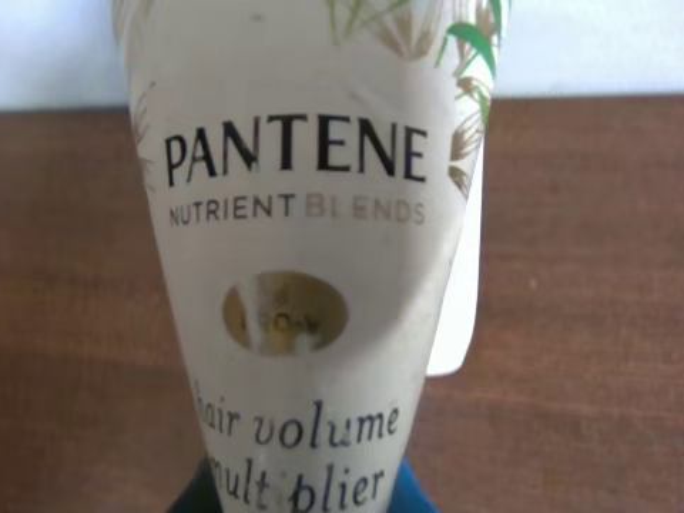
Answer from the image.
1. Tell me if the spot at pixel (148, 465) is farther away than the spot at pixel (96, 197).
no
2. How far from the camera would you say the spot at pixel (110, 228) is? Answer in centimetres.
approximately 24.5 centimetres
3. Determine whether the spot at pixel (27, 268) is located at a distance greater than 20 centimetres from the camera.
yes
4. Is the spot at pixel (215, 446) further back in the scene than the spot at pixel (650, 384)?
no
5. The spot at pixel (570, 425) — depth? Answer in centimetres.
approximately 18.6 centimetres
